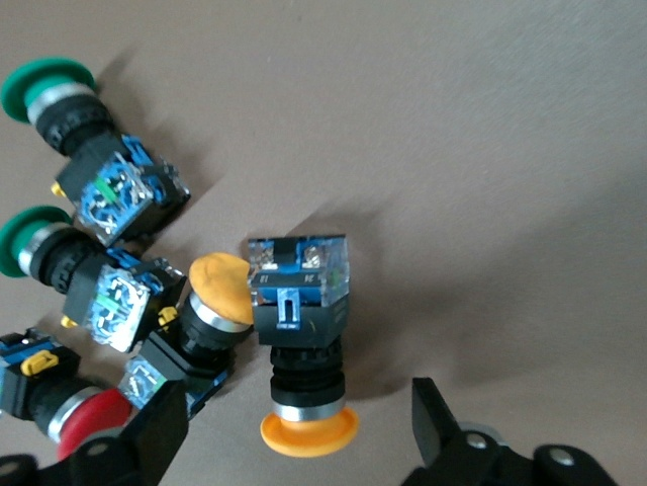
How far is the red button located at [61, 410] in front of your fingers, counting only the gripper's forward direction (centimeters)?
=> Around 2.0 cm forward.
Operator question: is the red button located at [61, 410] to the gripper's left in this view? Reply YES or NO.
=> YES
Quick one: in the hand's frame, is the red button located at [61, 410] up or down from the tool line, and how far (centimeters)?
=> Move 2.2 cm down.
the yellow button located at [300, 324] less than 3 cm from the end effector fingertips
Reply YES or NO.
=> NO
